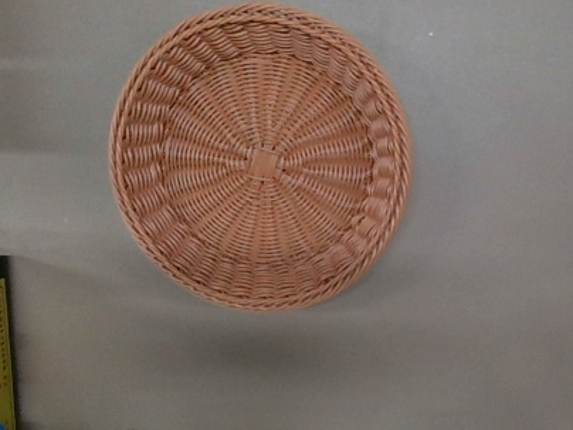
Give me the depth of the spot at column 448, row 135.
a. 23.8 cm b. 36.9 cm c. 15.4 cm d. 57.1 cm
d.

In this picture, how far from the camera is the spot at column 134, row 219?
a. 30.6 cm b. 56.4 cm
b.

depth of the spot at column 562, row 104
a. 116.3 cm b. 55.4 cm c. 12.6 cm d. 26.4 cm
b.

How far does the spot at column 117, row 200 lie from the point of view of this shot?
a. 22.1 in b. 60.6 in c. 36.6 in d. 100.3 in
a.

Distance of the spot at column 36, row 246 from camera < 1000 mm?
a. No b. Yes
b.

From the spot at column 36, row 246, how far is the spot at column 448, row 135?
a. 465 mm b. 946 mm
a.

